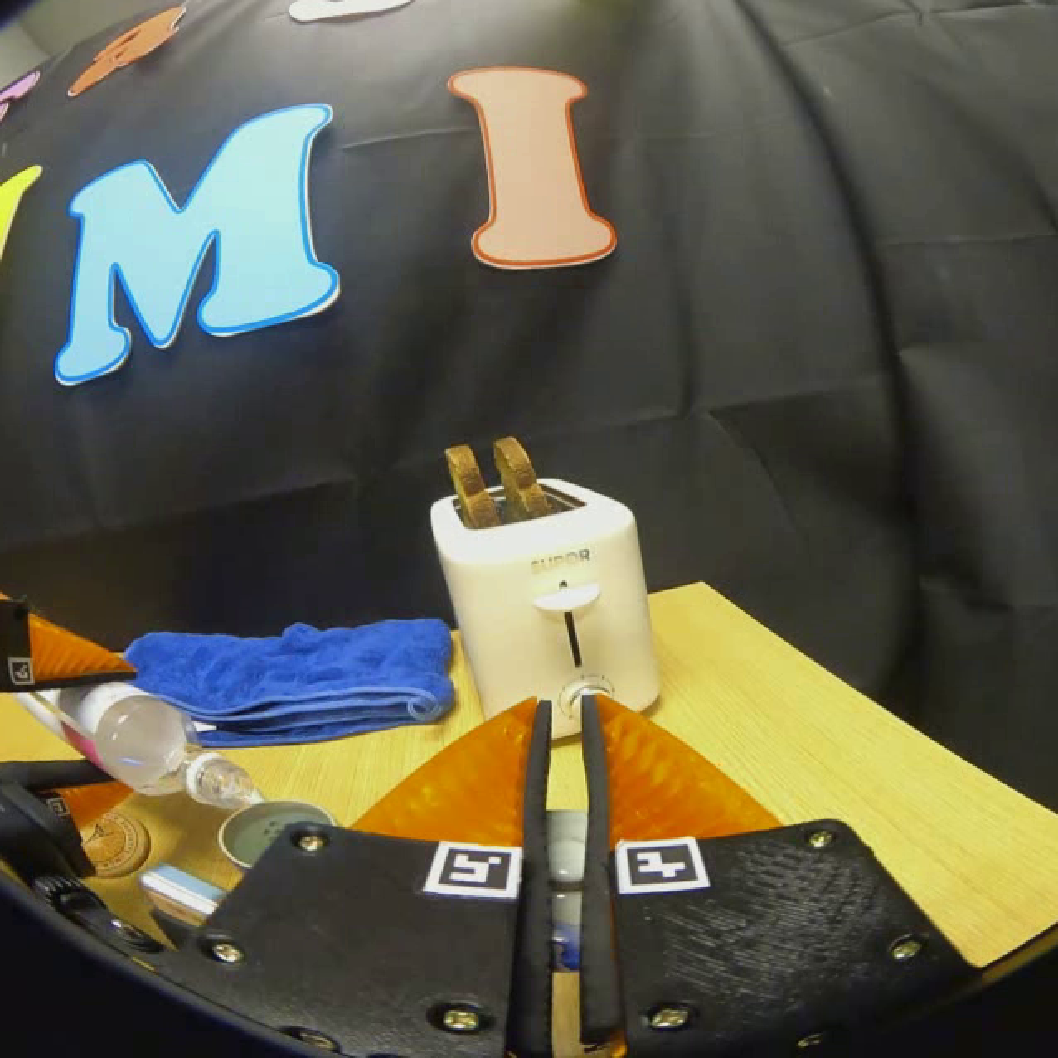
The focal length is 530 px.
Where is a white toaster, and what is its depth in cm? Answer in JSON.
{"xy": [546, 574], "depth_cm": 29.0}
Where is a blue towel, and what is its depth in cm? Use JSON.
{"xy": [302, 687], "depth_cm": 35.6}
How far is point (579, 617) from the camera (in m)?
0.298
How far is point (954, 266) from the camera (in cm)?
34.6
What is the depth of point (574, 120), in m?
0.489
